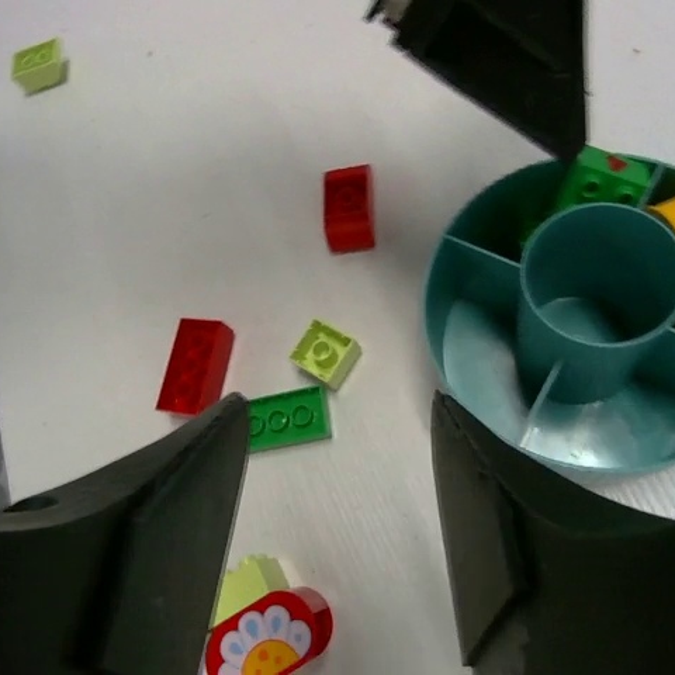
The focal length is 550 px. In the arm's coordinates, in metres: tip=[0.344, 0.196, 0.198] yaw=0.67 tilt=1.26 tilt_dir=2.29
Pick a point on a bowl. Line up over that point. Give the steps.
Bowl: pixel (436, 301)
Going straight down, the gripper lands at: (406, 489)
Gap right in the image ≈ 0.024 m
Gap up in the image ≈ 0.084 m
Image right, in the arm's axes = (cos(yaw), sin(yaw)) = (cos(0.67), sin(0.67)) = (0.784, 0.621)
Image up, in the arm's axes = (-sin(yaw), cos(yaw)) = (-0.621, 0.784)
Move = gap right × image right + gap up × image up = 0.024 × (0.784, 0.621) + 0.084 × (-0.621, 0.784) = (-0.033, 0.081) m
Goal = tip + move = (0.344, 0.196) + (-0.033, 0.081) = (0.311, 0.277) m
Length of the move = √((-0.033)² + 0.081²) = 0.087 m
Lined up before moving (within 0.02 m)? 0.087 ≥ 0.02, so no
